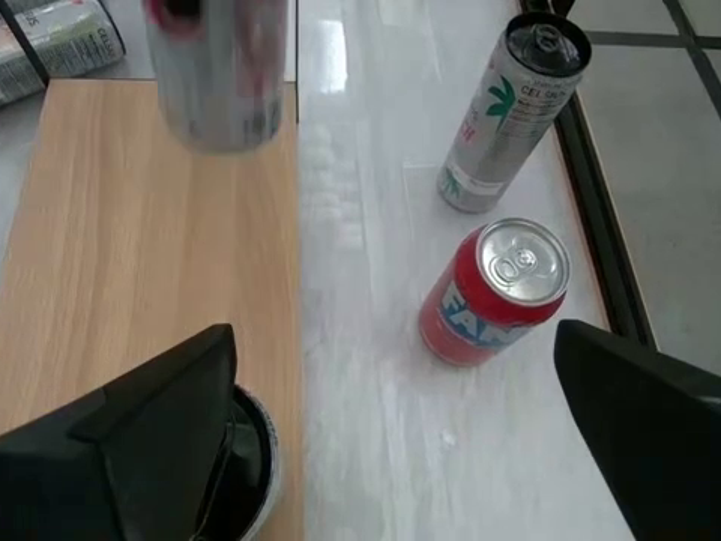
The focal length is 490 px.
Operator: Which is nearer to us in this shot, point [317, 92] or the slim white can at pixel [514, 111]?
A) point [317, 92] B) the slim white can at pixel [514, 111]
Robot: B
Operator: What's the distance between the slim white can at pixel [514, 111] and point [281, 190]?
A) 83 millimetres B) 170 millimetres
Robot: B
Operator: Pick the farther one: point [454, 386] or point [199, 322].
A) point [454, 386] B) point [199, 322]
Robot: A
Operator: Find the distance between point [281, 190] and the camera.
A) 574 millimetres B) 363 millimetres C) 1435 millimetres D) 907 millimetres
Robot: B
